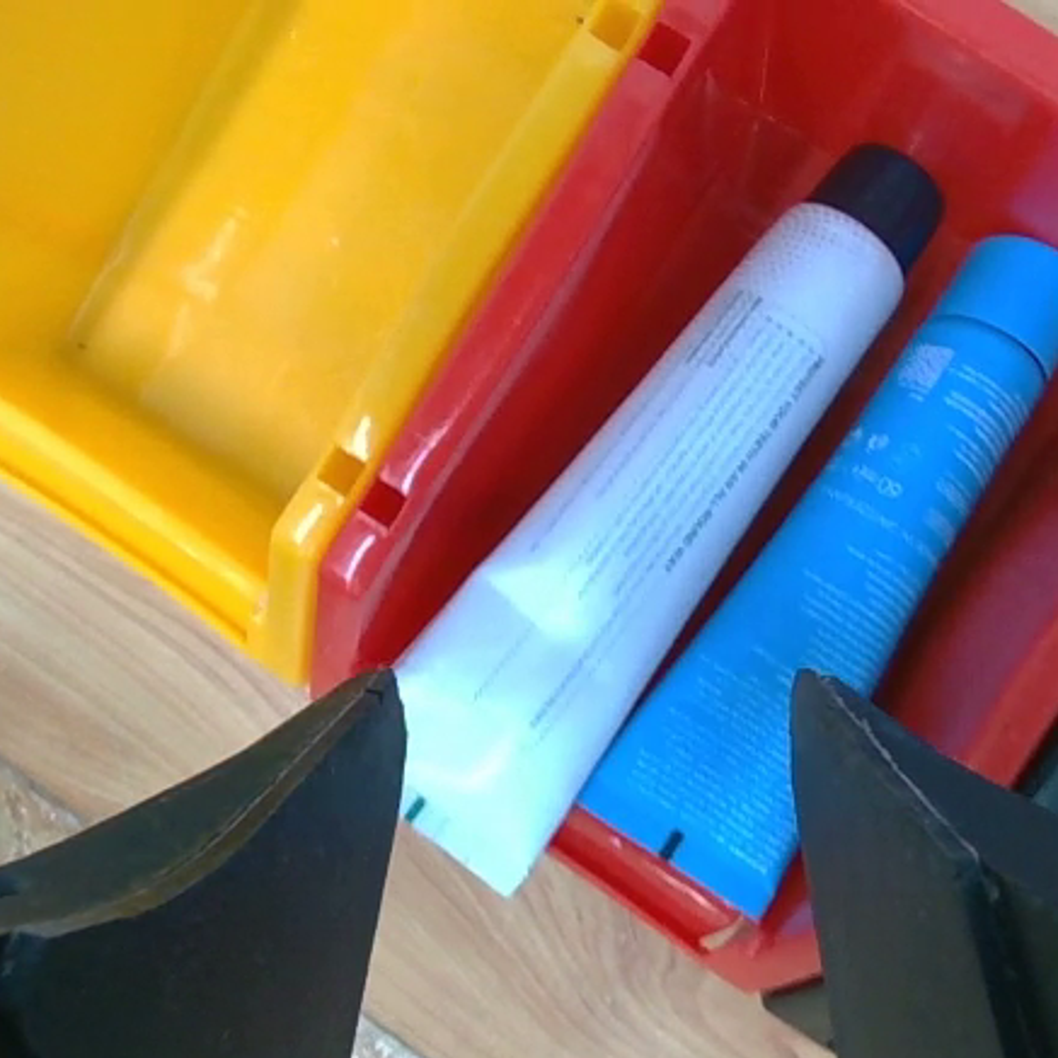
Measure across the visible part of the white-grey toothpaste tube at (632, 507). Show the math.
Actual size ≈ 17.0 cm
Endpoints: (421, 832), (867, 146)
Apparent size = √((867 - 421)² + (832 - 146)²) = 818 px
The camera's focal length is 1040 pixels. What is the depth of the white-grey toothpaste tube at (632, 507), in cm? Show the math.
Distance = focal length × actual size / apparent size = 1040 × 17.0 / 818 = 21.6 cm
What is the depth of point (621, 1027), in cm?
26.5
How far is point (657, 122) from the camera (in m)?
0.174
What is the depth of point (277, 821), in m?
0.092
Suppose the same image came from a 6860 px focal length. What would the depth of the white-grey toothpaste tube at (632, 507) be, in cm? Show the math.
Distance = focal length × actual size / apparent size = 6860 × 17.0 / 818 = 142.6 cm
